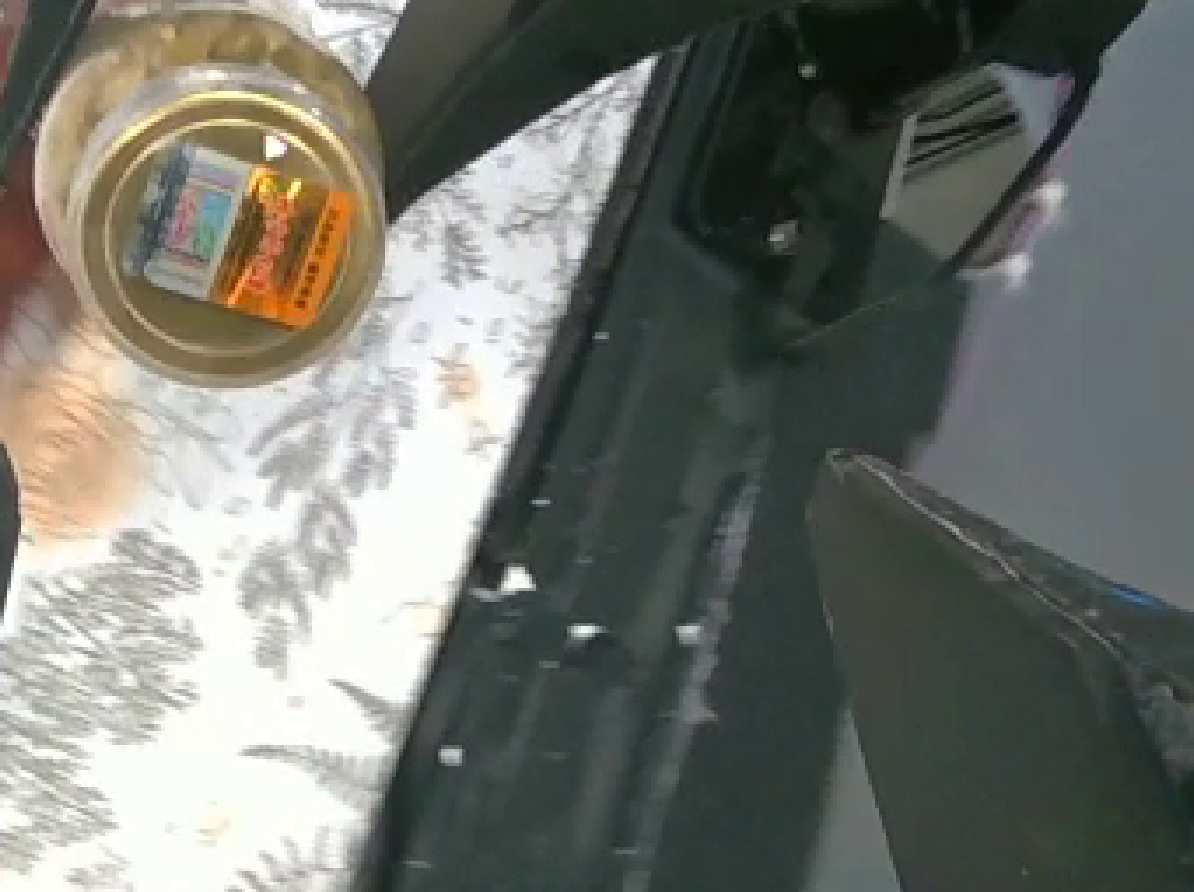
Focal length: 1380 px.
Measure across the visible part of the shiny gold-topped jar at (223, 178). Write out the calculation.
Physical size ~ 4.6 cm
Edge pixels: (36, 178), (379, 178)
Size in pixels = 379 - 36 = 343 px
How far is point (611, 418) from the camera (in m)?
0.394
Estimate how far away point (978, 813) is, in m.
0.106
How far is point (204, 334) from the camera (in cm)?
17.2
